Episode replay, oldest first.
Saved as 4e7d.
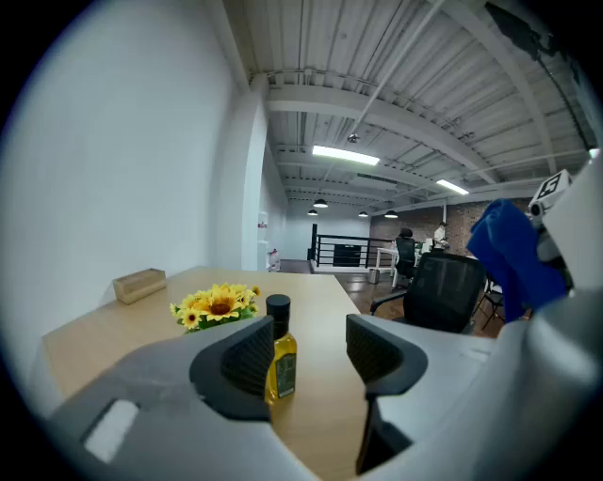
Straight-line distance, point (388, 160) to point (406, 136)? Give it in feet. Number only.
3.4
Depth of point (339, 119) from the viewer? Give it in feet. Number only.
6.2
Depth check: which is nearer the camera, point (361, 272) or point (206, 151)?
point (206, 151)
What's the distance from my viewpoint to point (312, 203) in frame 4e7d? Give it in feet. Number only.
15.3
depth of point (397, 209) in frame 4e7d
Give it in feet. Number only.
15.6
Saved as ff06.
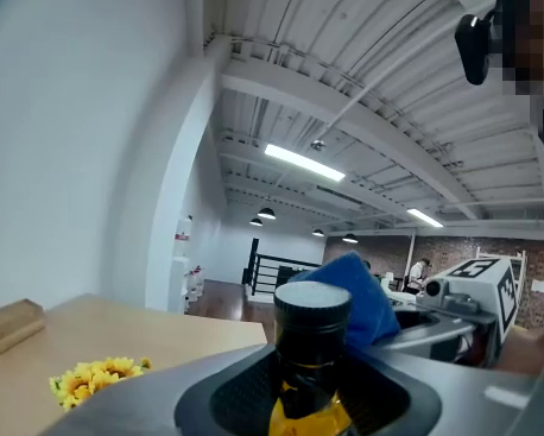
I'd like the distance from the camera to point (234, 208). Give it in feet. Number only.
15.7
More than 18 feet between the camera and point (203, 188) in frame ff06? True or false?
false
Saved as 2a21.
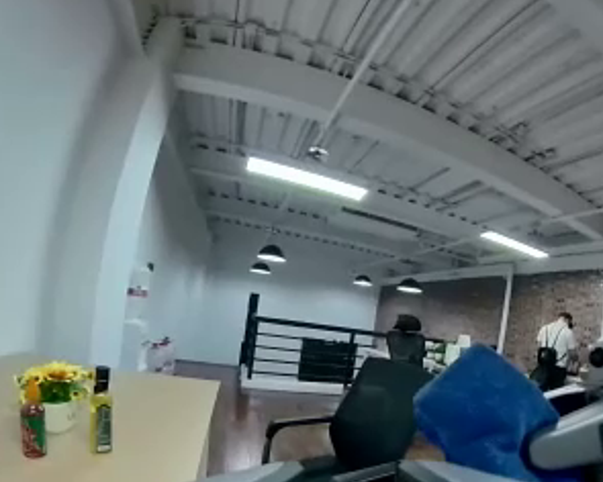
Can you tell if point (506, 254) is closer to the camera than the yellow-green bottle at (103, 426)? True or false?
false
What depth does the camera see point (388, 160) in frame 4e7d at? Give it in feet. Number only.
9.5
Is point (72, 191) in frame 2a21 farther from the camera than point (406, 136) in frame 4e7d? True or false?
false
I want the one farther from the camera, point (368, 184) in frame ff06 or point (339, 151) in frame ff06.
point (368, 184) in frame ff06
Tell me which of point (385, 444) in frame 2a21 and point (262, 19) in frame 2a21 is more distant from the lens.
point (262, 19) in frame 2a21
